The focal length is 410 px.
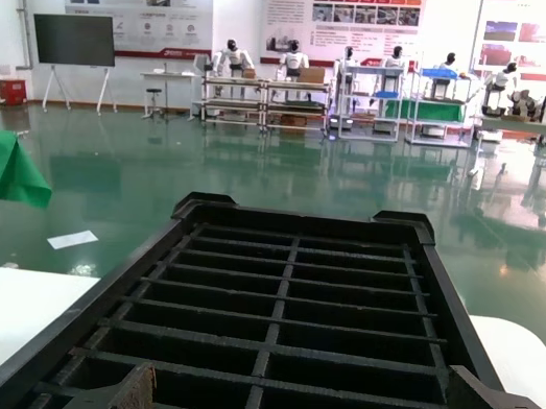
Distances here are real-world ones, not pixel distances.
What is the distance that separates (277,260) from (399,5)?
652.4cm

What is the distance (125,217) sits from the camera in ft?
9.637

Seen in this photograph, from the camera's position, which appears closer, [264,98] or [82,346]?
[82,346]

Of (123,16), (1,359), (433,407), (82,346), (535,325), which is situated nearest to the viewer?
(433,407)

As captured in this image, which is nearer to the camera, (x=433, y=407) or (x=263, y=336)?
(x=433, y=407)

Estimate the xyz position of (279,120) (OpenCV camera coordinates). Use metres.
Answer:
(0.100, -1.354, 6.591)

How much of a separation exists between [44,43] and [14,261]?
5.579m

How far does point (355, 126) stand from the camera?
6.446m

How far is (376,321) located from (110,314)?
0.805 ft

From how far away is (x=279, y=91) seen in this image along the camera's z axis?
6.423 m

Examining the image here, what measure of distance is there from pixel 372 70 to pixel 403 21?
33.09 inches

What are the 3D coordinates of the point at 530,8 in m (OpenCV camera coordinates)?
(3.575, -2.715, 5.554)

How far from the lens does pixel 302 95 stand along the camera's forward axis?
6405 mm

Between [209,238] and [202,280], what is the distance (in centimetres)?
8.8

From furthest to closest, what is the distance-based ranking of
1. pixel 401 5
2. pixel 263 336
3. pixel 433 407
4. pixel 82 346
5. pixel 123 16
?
pixel 123 16 > pixel 401 5 > pixel 263 336 > pixel 82 346 > pixel 433 407

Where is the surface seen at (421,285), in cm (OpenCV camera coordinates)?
(16.4, 8.9, 45.0)

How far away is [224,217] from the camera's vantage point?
570 mm

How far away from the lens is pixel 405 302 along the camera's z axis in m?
0.420

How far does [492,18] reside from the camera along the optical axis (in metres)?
5.672

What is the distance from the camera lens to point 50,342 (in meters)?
0.295

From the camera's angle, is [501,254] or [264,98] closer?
[501,254]

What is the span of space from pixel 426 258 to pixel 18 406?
0.399 m

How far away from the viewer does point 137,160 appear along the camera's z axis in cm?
452.7
